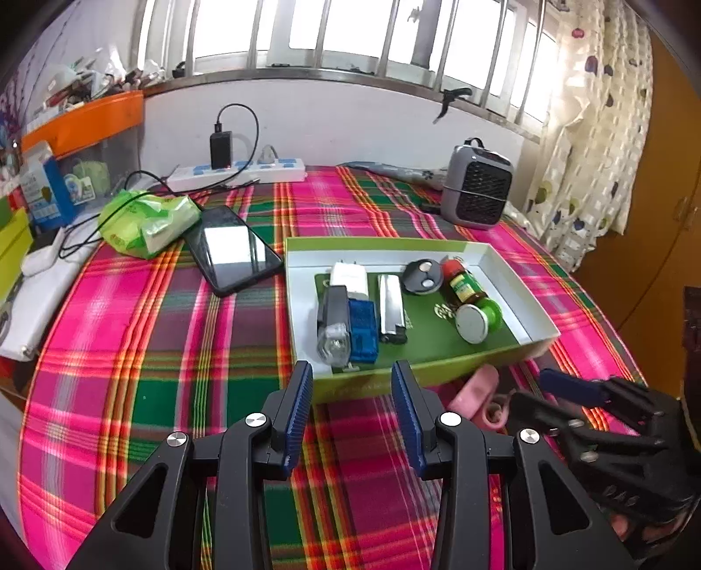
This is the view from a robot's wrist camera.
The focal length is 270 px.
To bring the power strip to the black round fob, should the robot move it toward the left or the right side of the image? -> right
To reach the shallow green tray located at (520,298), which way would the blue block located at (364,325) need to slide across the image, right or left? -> right
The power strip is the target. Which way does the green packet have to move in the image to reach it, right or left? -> right
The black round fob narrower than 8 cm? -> yes
